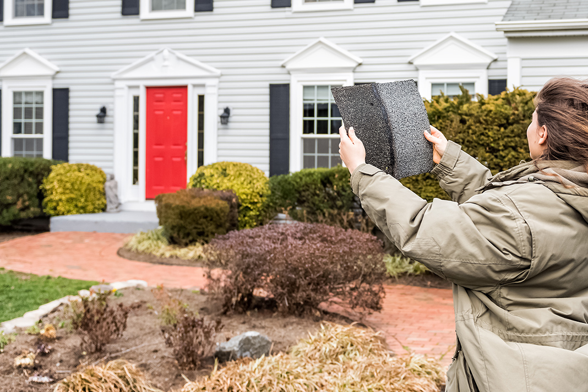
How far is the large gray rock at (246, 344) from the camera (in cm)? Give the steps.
Edges: (215, 348), (272, 343)
Physical span ≈ 37.2 cm
Span in pixels = √((272 − 215)² + (348 − 343)²) = 57 px
Focal length ≈ 650 px
Depth = focal length × physical span ÷ span in pixels = 650 × 37.2 ÷ 57 = 424.2 cm
